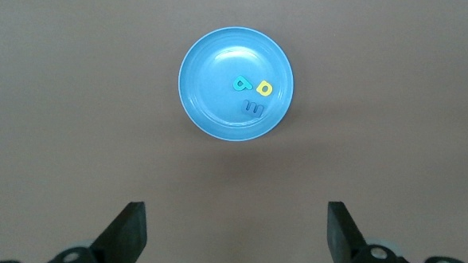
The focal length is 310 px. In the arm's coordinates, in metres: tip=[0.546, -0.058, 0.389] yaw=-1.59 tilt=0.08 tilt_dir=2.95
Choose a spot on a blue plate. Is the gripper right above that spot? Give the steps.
Blue plate: at (212, 68)
Where the gripper would land: (254, 90)
Offset right in the image ≈ -0.075 m
Offset up in the image ≈ 0.039 m
Image right, in the arm's axes = (cos(yaw), sin(yaw)) = (cos(-1.59), sin(-1.59)) = (-0.019, -1.000)
Image up, in the arm's axes = (-sin(yaw), cos(yaw)) = (1.000, -0.019)
Move = offset right · image right + offset up · image up = -0.075 · (-0.019, -1.000) + 0.039 · (1.000, -0.019) = (0.040, 0.074) m
New position = tip + move = (0.546, -0.058) + (0.040, 0.074) = (0.586, 0.016) m
Distance to move = √(0.040² + 0.074²) = 0.084 m
Lined up (within 0.02 m)? 0.084 ≥ 0.02, so no
